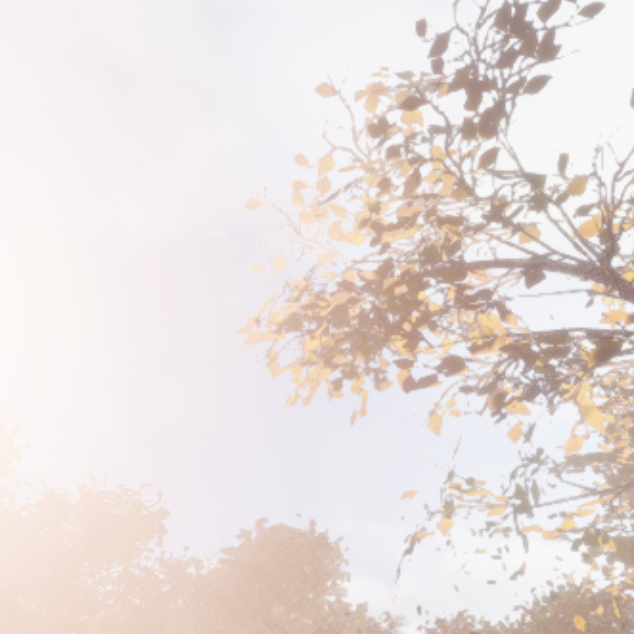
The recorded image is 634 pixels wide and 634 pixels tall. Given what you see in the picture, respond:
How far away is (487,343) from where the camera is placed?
903 inches

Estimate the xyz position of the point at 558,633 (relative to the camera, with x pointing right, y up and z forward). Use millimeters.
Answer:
(17698, -23400, 43271)

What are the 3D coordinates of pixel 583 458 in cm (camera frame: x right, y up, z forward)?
(1970, -1098, 4648)

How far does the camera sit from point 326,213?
74.0 ft

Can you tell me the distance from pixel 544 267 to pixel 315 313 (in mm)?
8010

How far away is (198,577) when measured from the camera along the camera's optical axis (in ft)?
233

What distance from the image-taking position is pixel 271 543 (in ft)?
176

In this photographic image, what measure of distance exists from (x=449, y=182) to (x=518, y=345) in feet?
21.2

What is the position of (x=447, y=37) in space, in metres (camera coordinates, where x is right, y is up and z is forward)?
(3.34, 7.17, 18.42)

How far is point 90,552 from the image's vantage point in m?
61.4

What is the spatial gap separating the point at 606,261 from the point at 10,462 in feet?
211

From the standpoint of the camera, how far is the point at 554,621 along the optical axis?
4292 centimetres

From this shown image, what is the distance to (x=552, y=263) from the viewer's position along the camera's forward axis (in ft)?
71.3

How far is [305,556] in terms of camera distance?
174 feet

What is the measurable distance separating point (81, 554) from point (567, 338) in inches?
2110

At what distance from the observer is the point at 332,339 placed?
26363 millimetres
